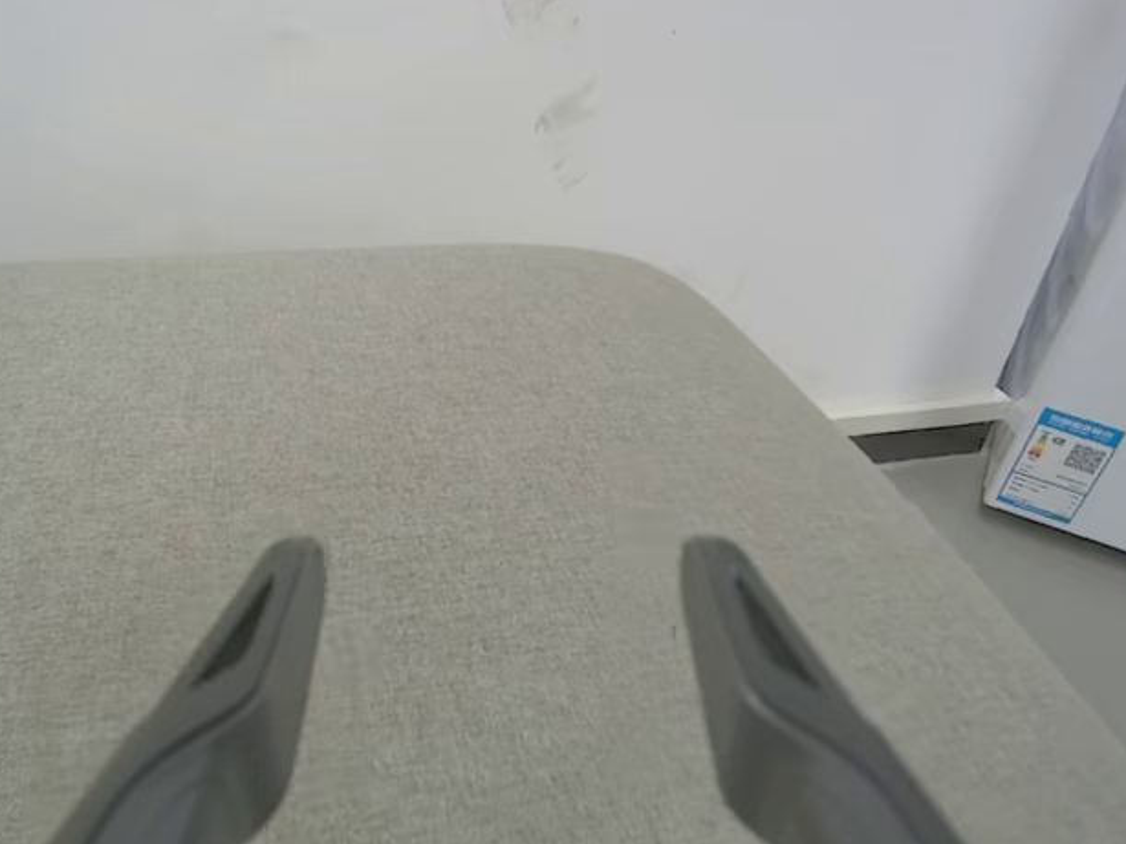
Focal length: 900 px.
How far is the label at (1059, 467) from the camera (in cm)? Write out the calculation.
True size: about 10.2 cm
Opposite edges: (1033, 515), (1085, 420)
Size in pixels = sqrt((1085 - 1033)^2 + (515 - 420)^2) = 108 px
Depth = focal length * true size / size in pixels = 900 * 10.2 / 108 = 85.0 cm
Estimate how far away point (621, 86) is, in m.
0.675
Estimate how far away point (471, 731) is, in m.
0.233
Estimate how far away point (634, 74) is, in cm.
67.2
